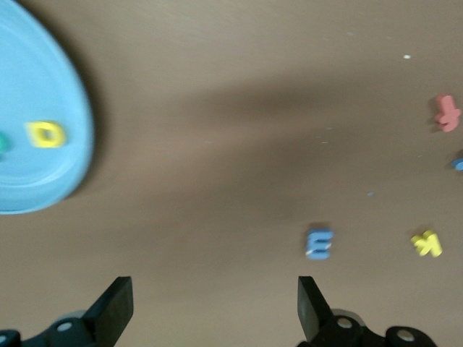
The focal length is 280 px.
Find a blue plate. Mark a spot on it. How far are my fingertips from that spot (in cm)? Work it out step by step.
Where the fingertips would meet: at (216, 282), depth ≈ 16.4 cm
Blue plate: at (45, 112), depth ≈ 24.3 cm
Ahead = object depth − fingertip depth = 24.3 − 16.4 = 7.9 cm
Right of the fingertips ≈ -15.4 cm
Down from the fingertips ≈ -11.9 cm
Distance = √(ahead² + right² + down²) = √(7.9² + (-15.4)² + (-11.9)²) = 21.0 cm
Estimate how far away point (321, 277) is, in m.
0.332
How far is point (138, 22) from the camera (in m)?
0.220
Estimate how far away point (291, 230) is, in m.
0.304
